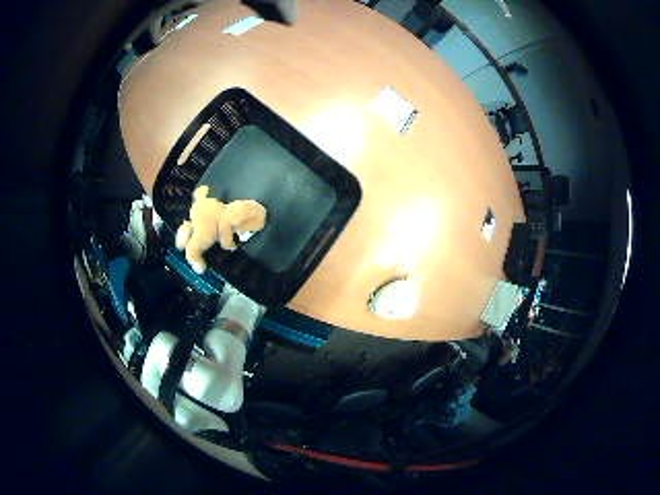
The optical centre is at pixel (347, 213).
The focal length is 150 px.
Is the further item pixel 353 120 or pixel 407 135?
pixel 407 135

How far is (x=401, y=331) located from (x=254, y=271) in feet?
1.89

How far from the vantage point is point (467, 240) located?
601 millimetres

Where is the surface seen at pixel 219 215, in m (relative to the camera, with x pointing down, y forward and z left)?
(0.008, 0.218, 0.224)

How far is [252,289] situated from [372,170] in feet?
1.39

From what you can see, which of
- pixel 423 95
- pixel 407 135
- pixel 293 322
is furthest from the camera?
pixel 423 95

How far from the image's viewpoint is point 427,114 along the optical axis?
1.722 ft

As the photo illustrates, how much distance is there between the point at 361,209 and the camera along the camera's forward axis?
433 mm

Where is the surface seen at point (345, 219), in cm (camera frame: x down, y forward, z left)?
(1.6, 28.8, 0.4)

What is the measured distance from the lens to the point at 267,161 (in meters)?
0.35

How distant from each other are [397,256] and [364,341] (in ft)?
4.76

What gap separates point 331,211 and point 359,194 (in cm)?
12.9

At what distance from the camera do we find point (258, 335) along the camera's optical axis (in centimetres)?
37.1

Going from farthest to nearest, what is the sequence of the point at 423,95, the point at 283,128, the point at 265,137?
the point at 423,95
the point at 265,137
the point at 283,128

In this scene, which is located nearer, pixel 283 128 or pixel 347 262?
pixel 283 128

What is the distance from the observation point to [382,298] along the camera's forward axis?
388mm

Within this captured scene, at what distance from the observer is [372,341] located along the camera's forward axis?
130.8 centimetres

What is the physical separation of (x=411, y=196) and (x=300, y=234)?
36.8cm

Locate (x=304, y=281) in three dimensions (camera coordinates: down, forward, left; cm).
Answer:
(12.7, 25.5, 7.9)

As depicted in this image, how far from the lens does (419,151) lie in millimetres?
502

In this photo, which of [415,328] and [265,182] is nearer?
[265,182]

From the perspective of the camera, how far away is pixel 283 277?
1.100 feet

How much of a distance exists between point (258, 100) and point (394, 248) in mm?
519
